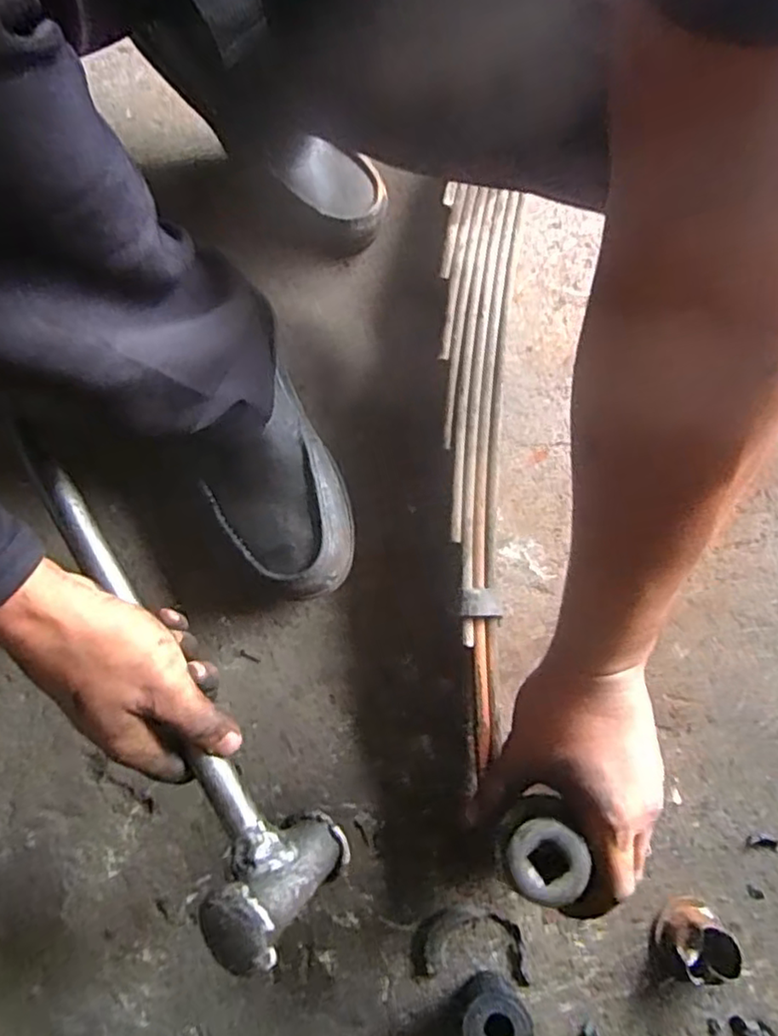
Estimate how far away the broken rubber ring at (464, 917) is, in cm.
48.9
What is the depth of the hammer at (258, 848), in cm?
39.0
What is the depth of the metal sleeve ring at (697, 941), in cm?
47.2
